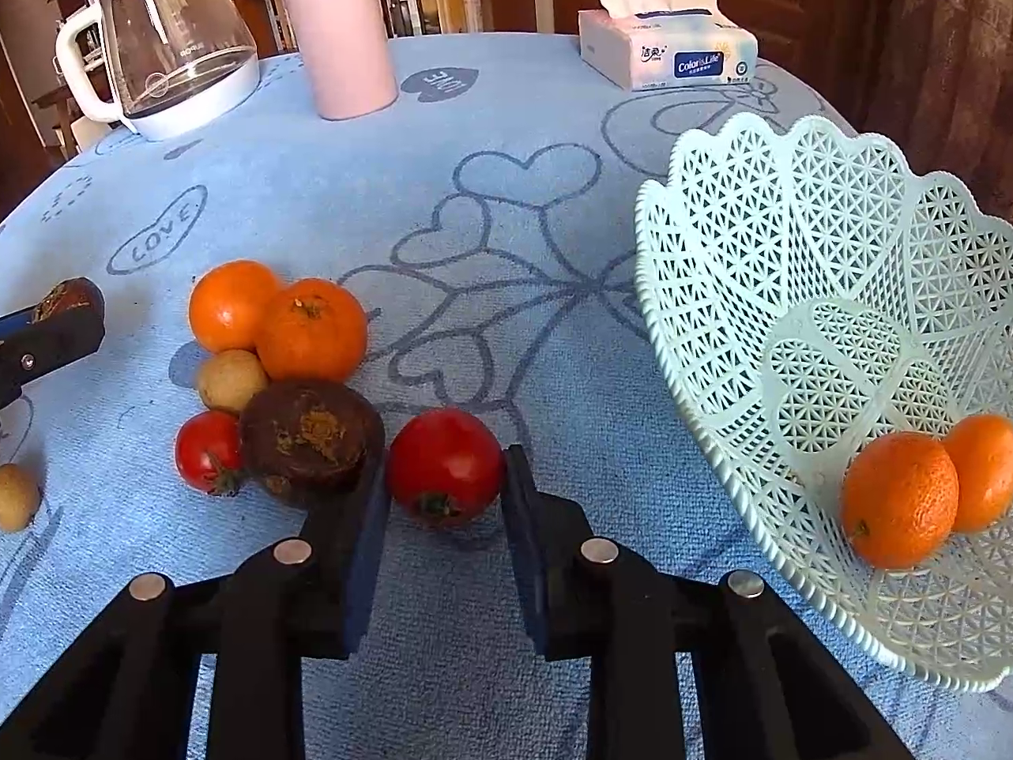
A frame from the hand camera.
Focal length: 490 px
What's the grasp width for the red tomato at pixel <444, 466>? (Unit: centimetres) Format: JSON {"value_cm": 2.8}
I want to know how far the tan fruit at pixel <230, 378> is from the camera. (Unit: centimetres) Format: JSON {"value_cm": 15.3}
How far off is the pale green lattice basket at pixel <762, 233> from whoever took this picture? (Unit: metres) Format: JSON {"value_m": 0.161}
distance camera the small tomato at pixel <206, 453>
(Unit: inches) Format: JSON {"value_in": 5.2}
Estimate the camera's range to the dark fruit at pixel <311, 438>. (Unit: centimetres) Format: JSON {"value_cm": 12.7}
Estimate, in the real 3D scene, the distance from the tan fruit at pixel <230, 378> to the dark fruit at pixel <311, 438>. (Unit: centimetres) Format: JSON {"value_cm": 4.6}
